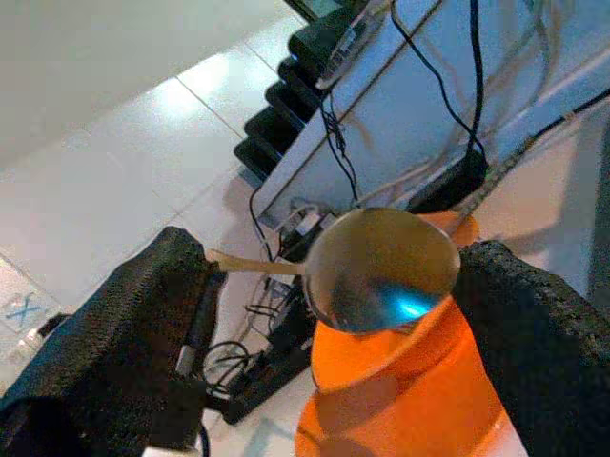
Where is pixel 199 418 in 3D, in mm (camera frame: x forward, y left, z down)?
(212, 59, 109)

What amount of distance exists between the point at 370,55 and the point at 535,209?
11.09 inches

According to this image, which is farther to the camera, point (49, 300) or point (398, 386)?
point (49, 300)

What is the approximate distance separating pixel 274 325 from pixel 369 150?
306 mm

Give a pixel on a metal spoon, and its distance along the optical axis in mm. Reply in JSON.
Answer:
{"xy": [382, 268], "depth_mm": 94}

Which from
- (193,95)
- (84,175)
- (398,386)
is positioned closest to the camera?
(398,386)

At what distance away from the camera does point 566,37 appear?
388 millimetres

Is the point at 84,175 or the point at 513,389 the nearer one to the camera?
the point at 513,389

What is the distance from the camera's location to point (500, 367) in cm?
8.0

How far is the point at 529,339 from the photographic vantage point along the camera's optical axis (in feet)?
0.234

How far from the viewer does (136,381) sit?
0.214 feet

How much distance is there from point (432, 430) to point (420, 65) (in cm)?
40.4

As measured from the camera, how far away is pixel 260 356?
0.603 metres

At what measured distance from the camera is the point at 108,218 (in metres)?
0.778

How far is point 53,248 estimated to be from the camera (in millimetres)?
719

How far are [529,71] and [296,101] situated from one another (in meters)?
0.405

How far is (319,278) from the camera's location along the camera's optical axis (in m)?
0.104

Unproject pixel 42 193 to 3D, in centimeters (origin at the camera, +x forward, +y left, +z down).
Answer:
(75.1, 52.1, -5.9)
